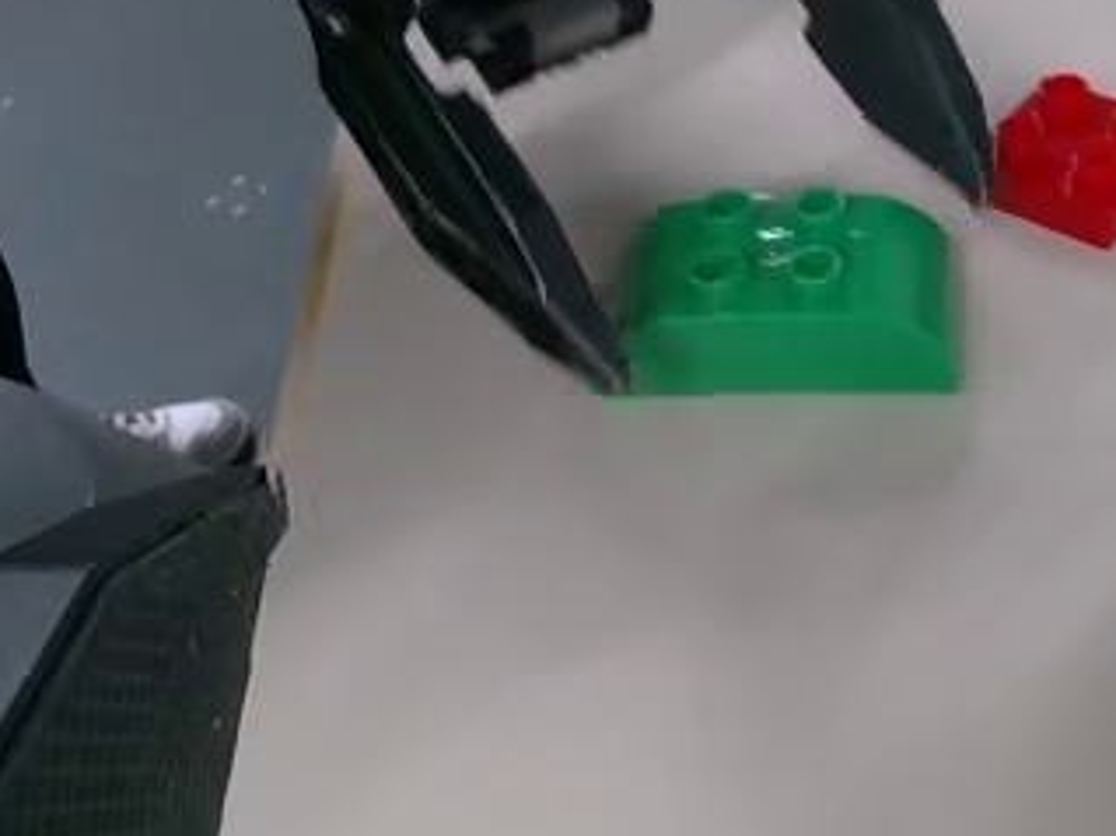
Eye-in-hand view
Q1. From the camera's view, which side of the green block at pixel (820, 292) faces away from the small red block at pixel (1082, 159), right or left, so a sideways reach there won't hit the small red block at pixel (1082, 159)? Format: JSON
A1. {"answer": "left"}

Q2. Pulling the small red block at pixel (1082, 159) toward the side edge of the photo it's closest to: left or right? Format: JSON
A2. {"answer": "right"}

